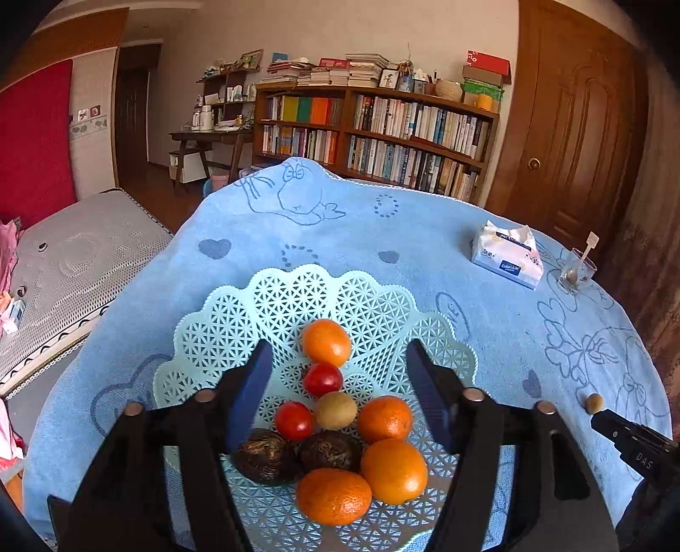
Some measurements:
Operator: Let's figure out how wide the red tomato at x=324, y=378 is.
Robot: The red tomato at x=324, y=378 has a width of 0.029 meters.
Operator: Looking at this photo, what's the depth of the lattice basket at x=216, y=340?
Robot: From the viewpoint of this photo, the lattice basket at x=216, y=340 is 0.173 meters away.
